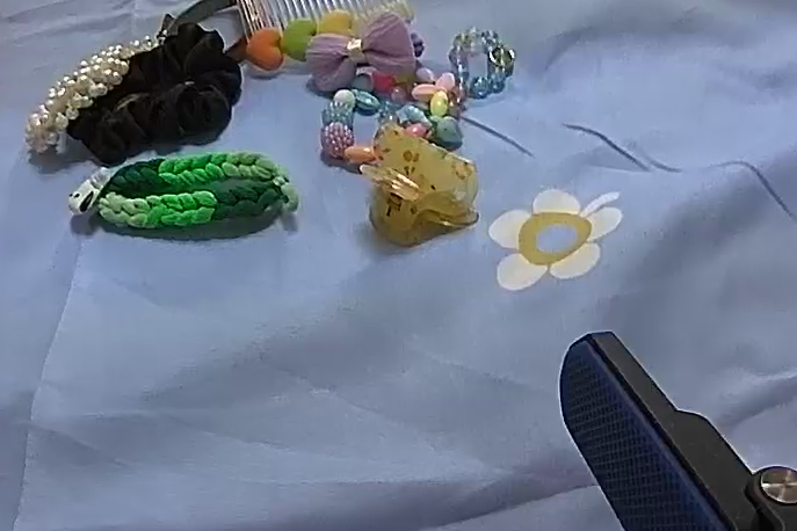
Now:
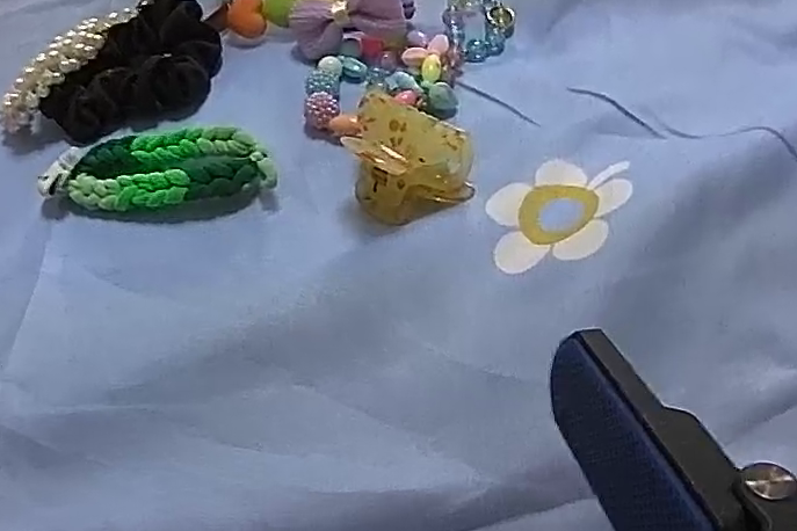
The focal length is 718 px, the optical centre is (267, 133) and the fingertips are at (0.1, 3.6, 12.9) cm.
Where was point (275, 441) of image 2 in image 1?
[295, 440]
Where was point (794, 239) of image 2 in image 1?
[770, 263]
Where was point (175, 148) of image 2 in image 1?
[201, 172]
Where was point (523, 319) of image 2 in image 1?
[524, 332]
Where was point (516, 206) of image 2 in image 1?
[516, 231]
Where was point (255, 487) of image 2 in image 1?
[280, 481]
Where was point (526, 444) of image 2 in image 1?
[528, 441]
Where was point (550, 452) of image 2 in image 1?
[551, 448]
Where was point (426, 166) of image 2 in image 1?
[436, 193]
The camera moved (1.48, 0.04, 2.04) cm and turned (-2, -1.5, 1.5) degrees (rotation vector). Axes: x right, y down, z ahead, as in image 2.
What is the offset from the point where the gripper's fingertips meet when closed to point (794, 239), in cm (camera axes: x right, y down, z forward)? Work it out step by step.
In image 1: (770, 263)
Lens distortion: too large to triangulate
Estimated depth ~ 17.0 cm
Right of the camera ~ 15.7 cm
Down from the camera ~ 3.2 cm
From the fingertips = (right, down, depth) - fingertips = (15.7, 3.2, 17.0) - (0.1, 3.6, 12.9) = (15.6, -0.4, 4.1) cm
Between the fingers? no
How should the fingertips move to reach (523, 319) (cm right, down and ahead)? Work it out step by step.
In image 1: (524, 332)
Lens distortion: too large to triangulate
Estimated depth ~ 18.1 cm
Right of the camera ~ 6.9 cm
Down from the camera ~ 5.0 cm
From the fingertips = (right, down, depth) - fingertips = (6.9, 5.0, 18.1) - (0.1, 3.6, 12.9) = (6.8, 1.4, 5.2) cm
Between the fingers? no
